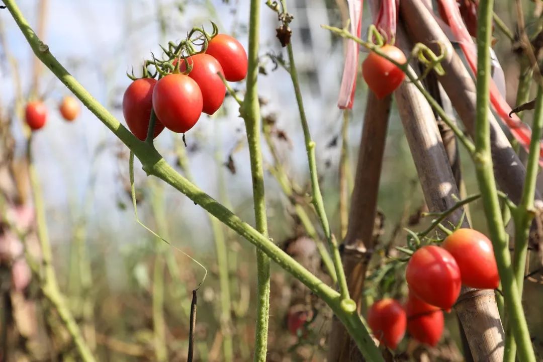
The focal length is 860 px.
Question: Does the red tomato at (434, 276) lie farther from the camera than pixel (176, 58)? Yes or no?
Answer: no

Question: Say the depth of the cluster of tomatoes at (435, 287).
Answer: approx. 48.2 centimeters

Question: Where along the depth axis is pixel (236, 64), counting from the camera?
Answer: approx. 56.7 centimeters

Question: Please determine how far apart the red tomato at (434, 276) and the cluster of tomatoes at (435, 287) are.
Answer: approx. 0.7 centimeters

